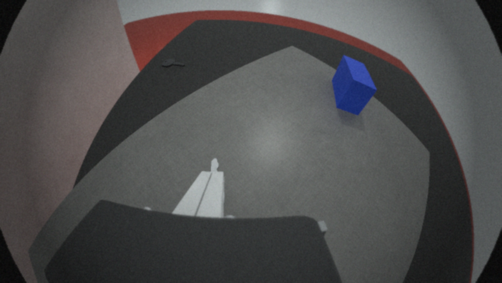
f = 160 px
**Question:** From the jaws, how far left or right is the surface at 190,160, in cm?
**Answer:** Left: 3.4 cm.

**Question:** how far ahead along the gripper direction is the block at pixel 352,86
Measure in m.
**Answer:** Approx. 0.093 m.

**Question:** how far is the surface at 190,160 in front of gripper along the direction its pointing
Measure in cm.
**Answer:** Approx. 4.6 cm.

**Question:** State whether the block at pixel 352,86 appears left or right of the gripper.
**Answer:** Right.

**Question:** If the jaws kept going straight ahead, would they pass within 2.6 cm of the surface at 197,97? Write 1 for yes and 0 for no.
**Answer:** 0

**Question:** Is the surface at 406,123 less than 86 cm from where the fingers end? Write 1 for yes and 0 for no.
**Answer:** 1

